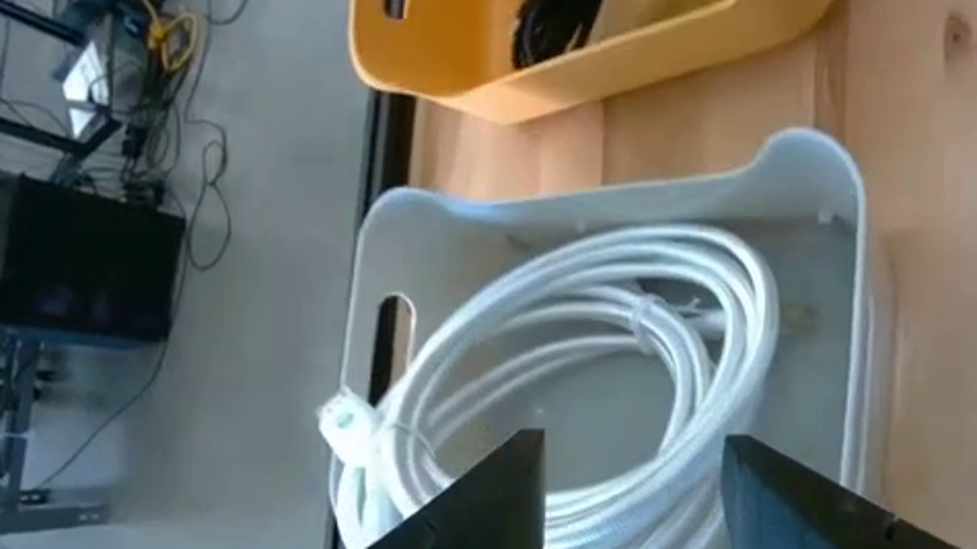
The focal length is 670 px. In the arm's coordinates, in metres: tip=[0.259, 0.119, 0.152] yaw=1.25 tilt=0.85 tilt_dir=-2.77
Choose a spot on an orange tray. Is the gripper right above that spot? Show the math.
Orange tray: at (706, 17)
Going straight down, the gripper lands at: (862, 496)
Offset right in the picture ≈ -0.019 m
Offset up in the picture ≈ 0.162 m
Picture right, in the arm's axes = (cos(yaw), sin(yaw)) = (cos(1.25), sin(1.25)) = (0.315, 0.949)
Picture up, in the arm's axes = (-sin(yaw), cos(yaw)) = (-0.949, 0.315)
Move = offset right · picture right + offset up · picture up = -0.019 · (0.315, 0.949) + 0.162 · (-0.949, 0.315) = (-0.160, 0.033) m
Goal = tip + move = (0.259, 0.119) + (-0.160, 0.033) = (0.099, 0.152) m
Length of the move = √((-0.160)² + 0.033²) = 0.163 m
Lined up (within 0.02 m)? 0.163 ≥ 0.02, so no
